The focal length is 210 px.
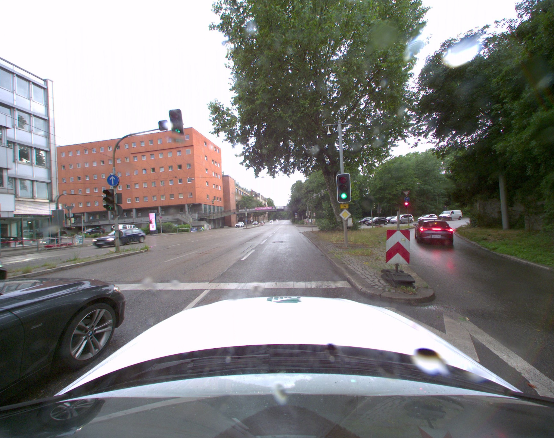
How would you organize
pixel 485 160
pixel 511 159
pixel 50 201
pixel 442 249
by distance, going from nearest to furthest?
pixel 511 159
pixel 442 249
pixel 485 160
pixel 50 201

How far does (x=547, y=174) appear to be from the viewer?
9068 millimetres

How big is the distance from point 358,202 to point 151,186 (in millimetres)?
58681

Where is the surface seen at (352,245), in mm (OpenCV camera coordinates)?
(3650, 1380, 10560)

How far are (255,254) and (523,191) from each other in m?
18.4

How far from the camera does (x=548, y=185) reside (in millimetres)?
8770

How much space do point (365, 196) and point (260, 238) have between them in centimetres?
5481

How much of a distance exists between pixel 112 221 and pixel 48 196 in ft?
143

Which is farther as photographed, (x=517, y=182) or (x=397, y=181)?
(x=397, y=181)

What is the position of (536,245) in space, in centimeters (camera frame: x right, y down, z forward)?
(1131, 122, 918)

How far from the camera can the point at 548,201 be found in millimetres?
9795

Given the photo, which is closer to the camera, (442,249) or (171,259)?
(171,259)

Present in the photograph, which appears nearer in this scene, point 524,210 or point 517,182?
point 524,210

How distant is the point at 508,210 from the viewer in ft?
50.0

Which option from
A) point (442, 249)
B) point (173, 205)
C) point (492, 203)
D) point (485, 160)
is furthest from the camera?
point (173, 205)

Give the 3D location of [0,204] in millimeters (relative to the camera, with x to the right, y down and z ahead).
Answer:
(-20103, -900, 14859)

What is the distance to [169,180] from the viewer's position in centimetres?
5790

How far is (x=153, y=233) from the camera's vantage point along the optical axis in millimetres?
41156

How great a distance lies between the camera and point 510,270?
634cm

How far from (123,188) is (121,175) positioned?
3.79 m

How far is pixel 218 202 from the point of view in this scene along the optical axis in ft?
228

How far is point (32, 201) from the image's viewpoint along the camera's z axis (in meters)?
21.4

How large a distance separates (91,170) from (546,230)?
8783 centimetres
